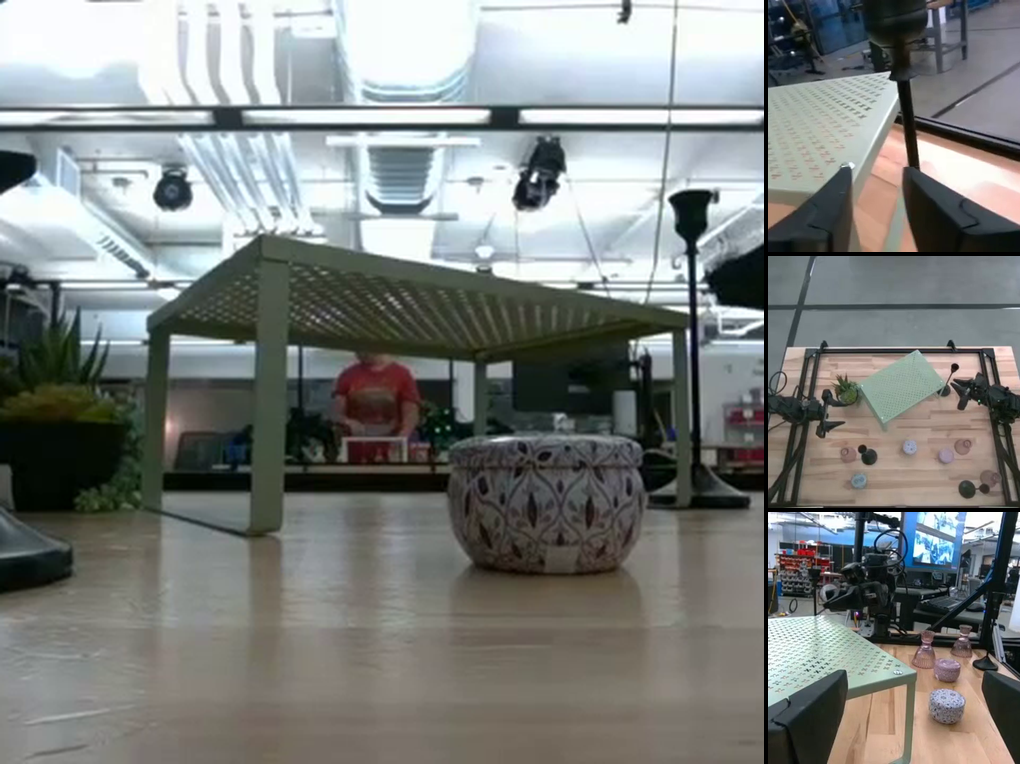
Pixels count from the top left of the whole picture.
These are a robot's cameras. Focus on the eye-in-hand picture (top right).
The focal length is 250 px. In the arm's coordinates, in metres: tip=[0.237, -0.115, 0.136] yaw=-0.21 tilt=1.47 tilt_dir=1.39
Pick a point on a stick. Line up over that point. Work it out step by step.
Stick: pixel (907, 117)
Spot straight below the gripper: (891, 209)
Gap right in the picture ~ 0.017 m
Gap up in the picture ~ 0.017 m
Picture right, in the arm's axes = (cos(yaw), sin(yaw)) = (cos(-0.21), sin(-0.21)) = (0.978, -0.208)
Picture up, in the arm's axes = (-sin(yaw), cos(yaw)) = (0.208, 0.978)
Move = gap right * picture right + gap up * picture up = 0.017 * (0.978, -0.208) + 0.017 * (0.208, 0.978) = (0.020, 0.013) m
Target = tip + move = (0.237, -0.115) + (0.020, 0.013) = (0.257, -0.102) m
Length of the move = sqrt(0.020**2 + 0.013**2) = 0.024 m
Lined up to begin with (within 0.02 m)? 0.024 >= 0.02, so no
